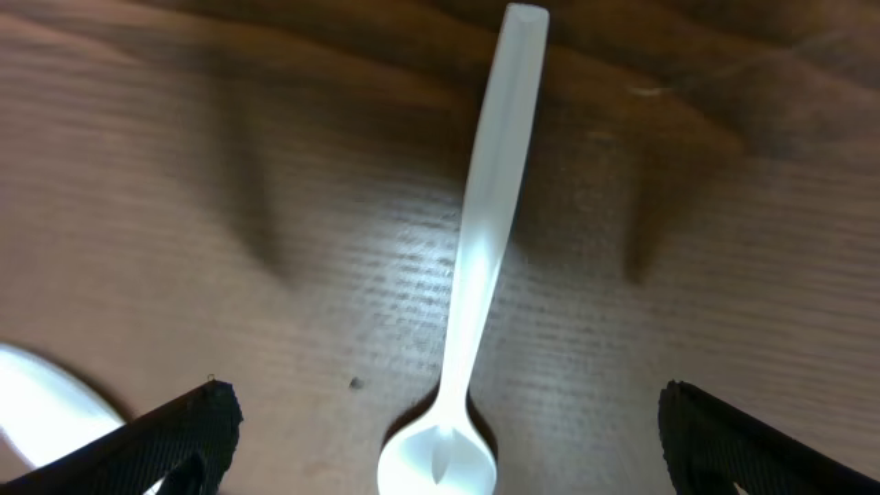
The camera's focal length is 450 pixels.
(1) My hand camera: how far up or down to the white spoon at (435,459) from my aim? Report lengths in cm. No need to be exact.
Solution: down: 5
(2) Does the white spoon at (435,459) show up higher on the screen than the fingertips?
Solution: no
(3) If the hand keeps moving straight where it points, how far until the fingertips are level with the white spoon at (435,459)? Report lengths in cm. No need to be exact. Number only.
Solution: 2
